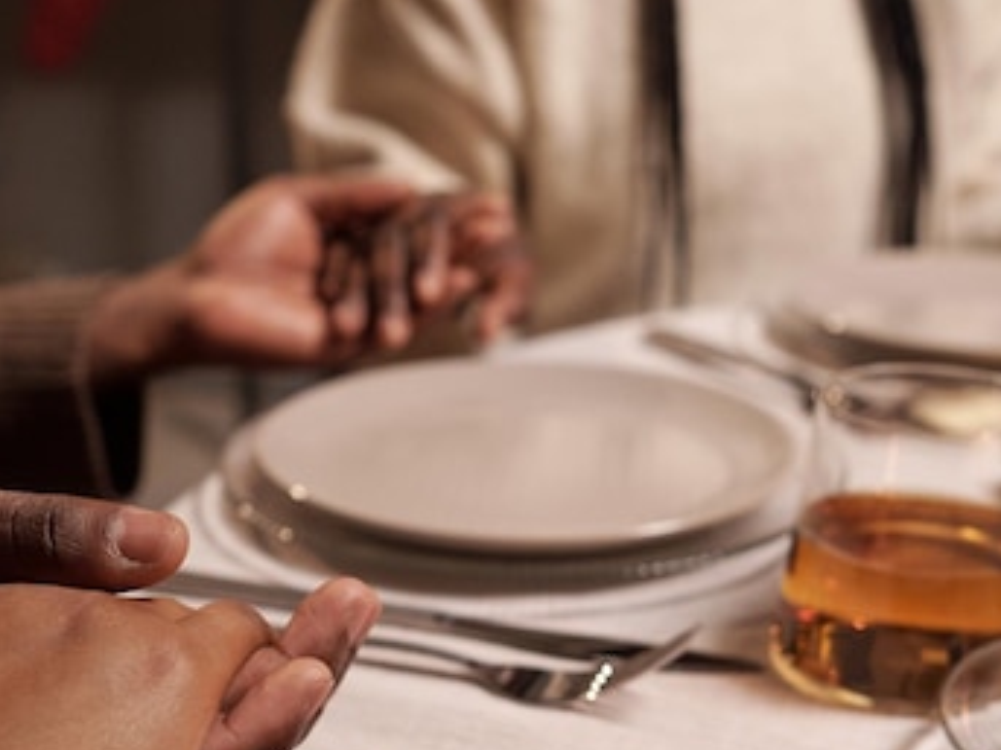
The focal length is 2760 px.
From where the picture was taken, the silver knife at <494, 631> is about 88.2 cm away.
